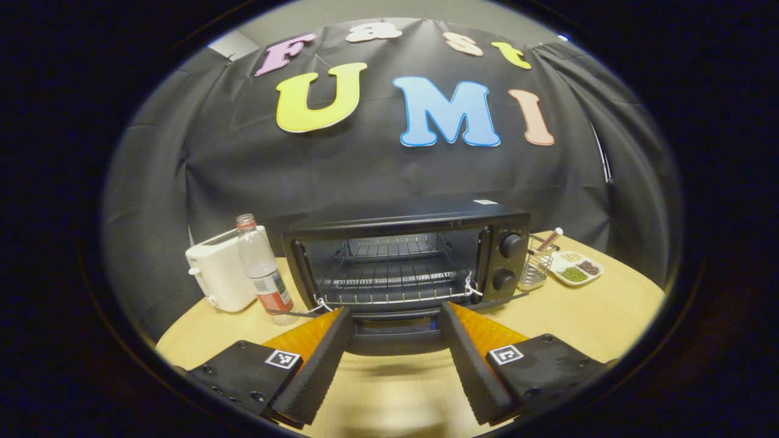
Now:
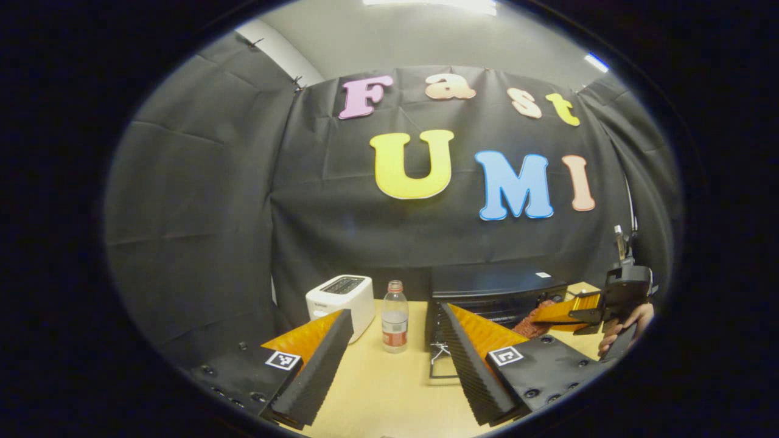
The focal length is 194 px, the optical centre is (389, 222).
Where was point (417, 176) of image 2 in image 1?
[320, 107]
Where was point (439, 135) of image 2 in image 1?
[350, 67]
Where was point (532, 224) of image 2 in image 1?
[474, 153]
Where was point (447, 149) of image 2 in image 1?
[357, 78]
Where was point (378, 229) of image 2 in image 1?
[278, 173]
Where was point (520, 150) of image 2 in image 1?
[453, 78]
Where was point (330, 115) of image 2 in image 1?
[248, 75]
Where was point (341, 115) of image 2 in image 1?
[256, 73]
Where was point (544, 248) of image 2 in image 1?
[493, 183]
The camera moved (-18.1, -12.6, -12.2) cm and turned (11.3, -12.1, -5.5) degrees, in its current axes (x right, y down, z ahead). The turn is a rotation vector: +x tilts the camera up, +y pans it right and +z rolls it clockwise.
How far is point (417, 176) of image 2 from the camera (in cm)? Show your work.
Same point in image 1: (320, 107)
Lens distortion: too large to triangulate
Depth ≈ 75.5 cm
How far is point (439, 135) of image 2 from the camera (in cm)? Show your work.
Same point in image 1: (350, 67)
Lens distortion: too large to triangulate
Depth ≈ 74.4 cm
